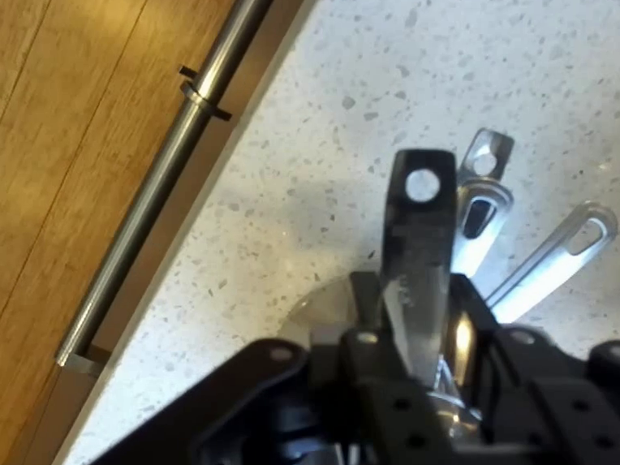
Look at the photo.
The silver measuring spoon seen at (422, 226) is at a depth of 16.1 cm.
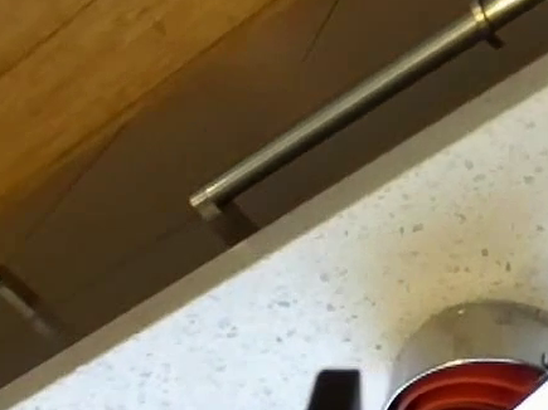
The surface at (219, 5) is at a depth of 135.2 cm.
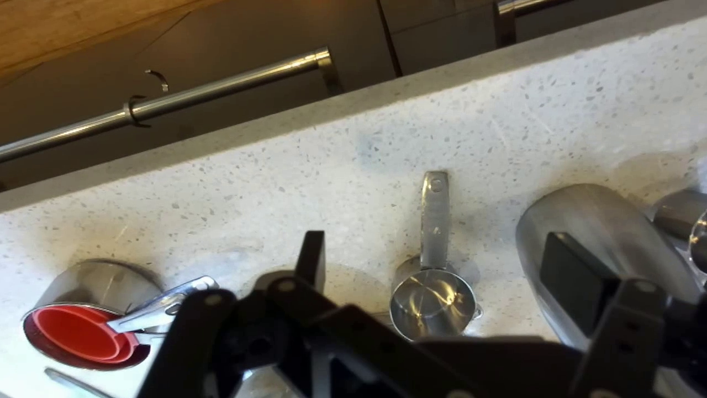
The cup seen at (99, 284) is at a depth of 28.8 cm.
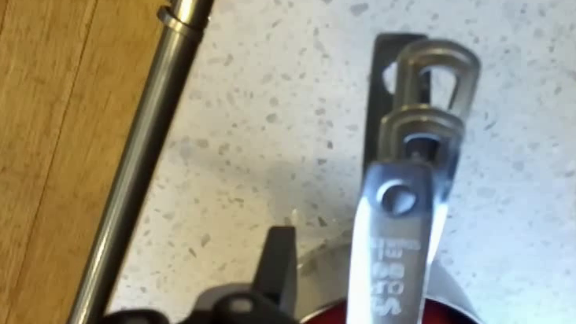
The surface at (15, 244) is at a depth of 124.7 cm.
